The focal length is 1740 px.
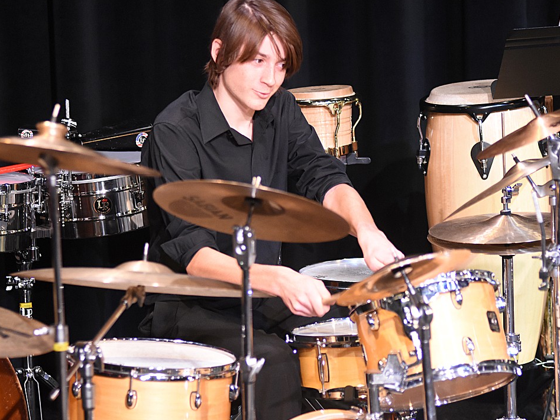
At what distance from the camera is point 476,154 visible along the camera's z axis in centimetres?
585

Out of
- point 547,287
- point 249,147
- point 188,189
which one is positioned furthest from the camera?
point 249,147

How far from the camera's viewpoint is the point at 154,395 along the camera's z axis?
398 cm

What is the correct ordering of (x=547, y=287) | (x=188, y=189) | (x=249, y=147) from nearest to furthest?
(x=188, y=189) < (x=547, y=287) < (x=249, y=147)

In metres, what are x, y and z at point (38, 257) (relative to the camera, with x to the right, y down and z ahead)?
(-0.83, 0.16, 5.99)

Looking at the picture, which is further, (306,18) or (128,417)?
(306,18)

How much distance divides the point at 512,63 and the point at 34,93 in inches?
96.8

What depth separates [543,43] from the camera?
17.3ft

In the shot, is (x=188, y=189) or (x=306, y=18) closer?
(x=188, y=189)

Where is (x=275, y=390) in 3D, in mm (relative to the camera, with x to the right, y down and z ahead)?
(-11, 475, 4593)

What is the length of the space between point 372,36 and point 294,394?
8.53 feet

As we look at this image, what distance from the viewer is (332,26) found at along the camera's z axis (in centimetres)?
708

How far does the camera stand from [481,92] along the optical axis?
5932mm

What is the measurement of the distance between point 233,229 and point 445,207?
248cm

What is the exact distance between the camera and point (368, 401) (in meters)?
4.07

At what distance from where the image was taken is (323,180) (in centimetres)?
539

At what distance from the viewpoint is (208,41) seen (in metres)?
7.18

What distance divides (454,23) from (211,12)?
100cm

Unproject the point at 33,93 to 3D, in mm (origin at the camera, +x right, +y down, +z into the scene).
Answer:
(-1011, -476, 7126)

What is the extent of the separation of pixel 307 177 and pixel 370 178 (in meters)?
1.81

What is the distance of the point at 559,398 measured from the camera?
4.65 meters

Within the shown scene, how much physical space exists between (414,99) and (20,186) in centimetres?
187

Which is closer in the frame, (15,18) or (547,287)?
(547,287)
